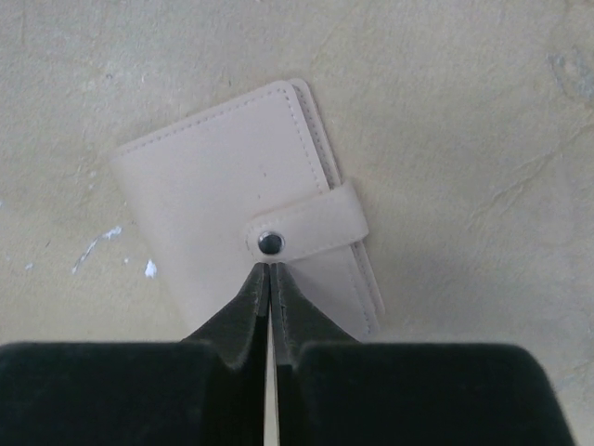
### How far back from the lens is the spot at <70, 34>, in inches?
5.7 in

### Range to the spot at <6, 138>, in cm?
15.3 cm

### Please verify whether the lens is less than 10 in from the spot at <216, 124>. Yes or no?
yes

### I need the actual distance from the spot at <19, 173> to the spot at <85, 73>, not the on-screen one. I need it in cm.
5.0 cm

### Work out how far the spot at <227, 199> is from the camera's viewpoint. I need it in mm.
161 mm

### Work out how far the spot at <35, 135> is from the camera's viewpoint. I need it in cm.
15.3 cm

